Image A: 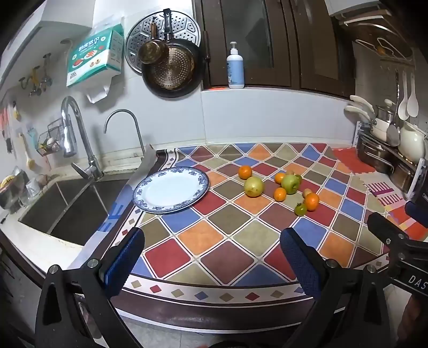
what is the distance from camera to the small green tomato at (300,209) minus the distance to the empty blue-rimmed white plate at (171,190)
-133 millimetres
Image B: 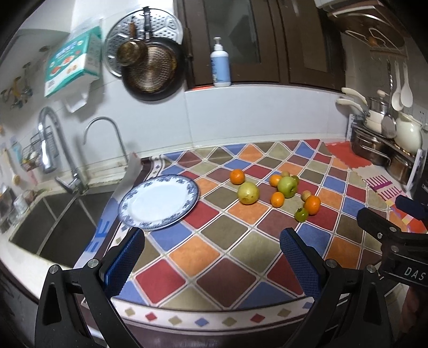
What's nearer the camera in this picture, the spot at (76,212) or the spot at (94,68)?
The spot at (94,68)
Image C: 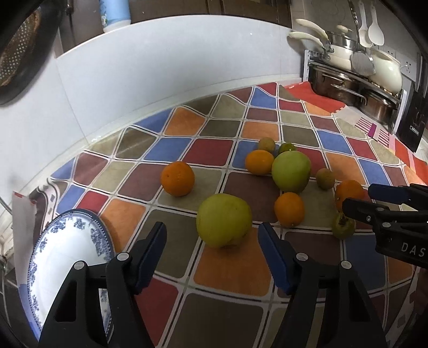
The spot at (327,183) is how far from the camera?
166 millimetres
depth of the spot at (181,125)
316 millimetres
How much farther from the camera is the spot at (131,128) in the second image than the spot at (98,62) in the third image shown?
344 millimetres
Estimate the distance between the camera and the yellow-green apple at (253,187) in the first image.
374 millimetres
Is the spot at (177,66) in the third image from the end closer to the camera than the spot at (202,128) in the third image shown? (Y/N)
N
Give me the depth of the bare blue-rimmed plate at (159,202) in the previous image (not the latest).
400 millimetres
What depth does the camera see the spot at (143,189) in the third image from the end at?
451 millimetres
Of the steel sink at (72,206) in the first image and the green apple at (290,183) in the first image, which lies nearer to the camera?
The green apple
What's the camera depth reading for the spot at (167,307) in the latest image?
110 millimetres
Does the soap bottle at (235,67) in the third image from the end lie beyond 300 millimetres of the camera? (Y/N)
Y
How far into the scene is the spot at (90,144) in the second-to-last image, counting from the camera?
535 millimetres
